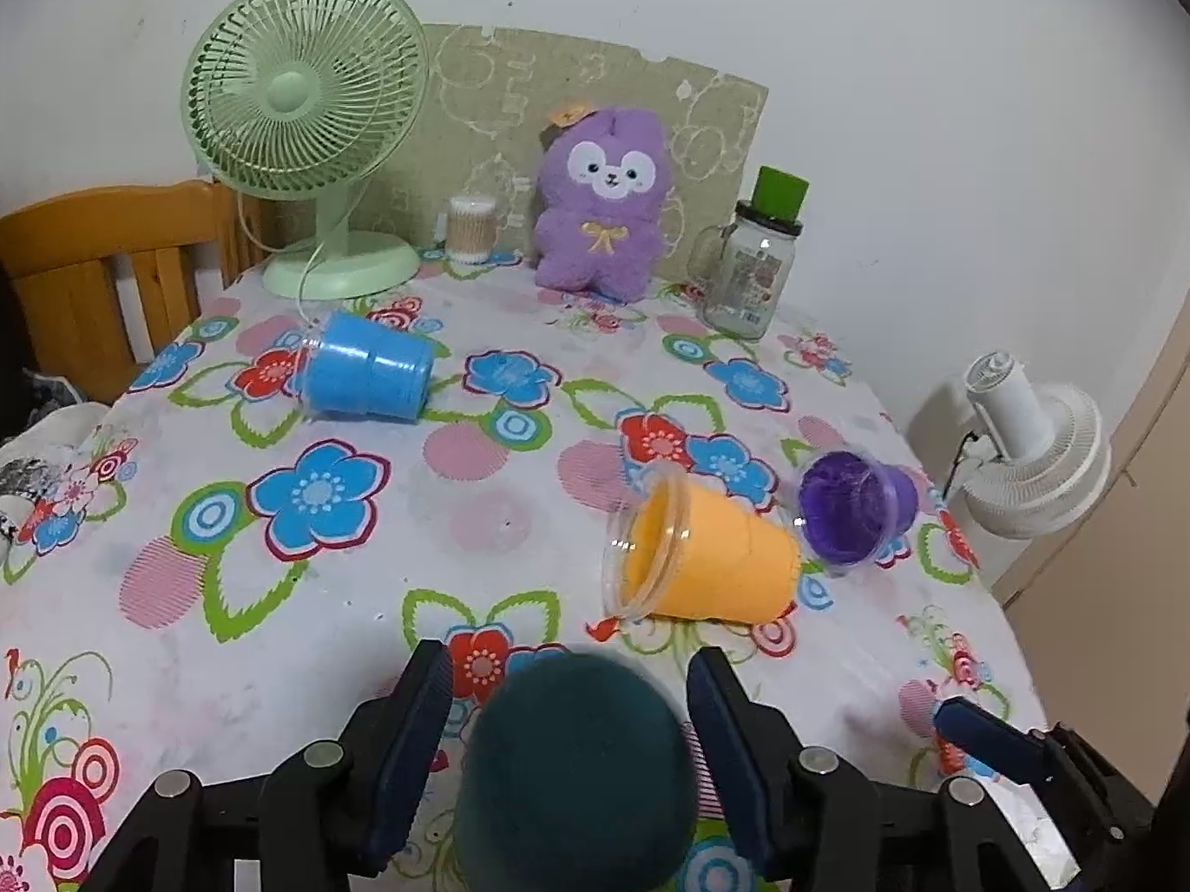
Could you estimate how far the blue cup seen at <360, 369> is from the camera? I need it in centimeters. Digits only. 29.6
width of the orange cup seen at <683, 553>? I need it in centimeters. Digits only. 6.2
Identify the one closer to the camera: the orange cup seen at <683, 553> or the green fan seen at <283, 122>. orange cup
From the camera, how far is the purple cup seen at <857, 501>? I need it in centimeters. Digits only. 32.0
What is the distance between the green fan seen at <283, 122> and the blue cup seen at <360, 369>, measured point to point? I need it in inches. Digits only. 9.5
